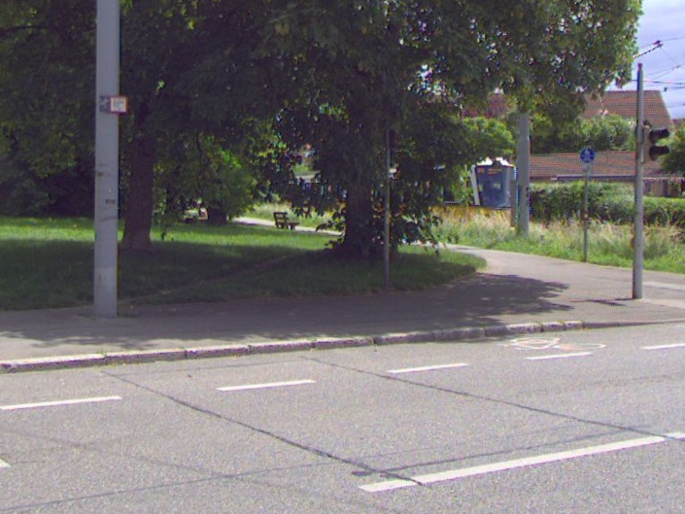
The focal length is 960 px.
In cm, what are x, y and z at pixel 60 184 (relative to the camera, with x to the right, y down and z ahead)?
(-1023, -252, 3369)

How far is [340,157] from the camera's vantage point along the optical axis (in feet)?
52.1

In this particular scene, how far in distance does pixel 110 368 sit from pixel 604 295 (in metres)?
10.1

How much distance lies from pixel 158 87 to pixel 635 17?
10.6m

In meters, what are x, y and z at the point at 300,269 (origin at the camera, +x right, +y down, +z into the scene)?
(-0.77, 0.22, 16.71)

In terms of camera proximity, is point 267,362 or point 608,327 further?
point 608,327

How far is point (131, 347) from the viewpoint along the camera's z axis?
960 centimetres

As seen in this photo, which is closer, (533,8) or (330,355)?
(330,355)

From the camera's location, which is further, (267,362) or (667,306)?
(667,306)

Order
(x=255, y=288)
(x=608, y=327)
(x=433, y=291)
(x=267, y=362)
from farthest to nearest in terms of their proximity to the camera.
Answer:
1. (x=433, y=291)
2. (x=255, y=288)
3. (x=608, y=327)
4. (x=267, y=362)

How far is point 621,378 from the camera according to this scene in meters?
9.23

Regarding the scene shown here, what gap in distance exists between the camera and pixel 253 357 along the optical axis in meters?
9.78

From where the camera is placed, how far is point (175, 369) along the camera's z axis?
8902mm

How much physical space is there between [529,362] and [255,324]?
3.14 m

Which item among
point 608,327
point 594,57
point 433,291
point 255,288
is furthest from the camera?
point 594,57

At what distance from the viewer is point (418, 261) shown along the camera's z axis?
19115 mm

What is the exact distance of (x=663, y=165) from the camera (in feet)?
184

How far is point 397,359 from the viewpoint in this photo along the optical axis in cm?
1000

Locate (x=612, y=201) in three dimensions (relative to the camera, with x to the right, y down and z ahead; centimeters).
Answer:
(1214, -252, 4686)

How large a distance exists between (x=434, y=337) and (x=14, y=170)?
2456 cm

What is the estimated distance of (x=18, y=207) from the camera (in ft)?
107

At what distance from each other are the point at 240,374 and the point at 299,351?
149 cm

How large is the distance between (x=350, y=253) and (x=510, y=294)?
15.4ft
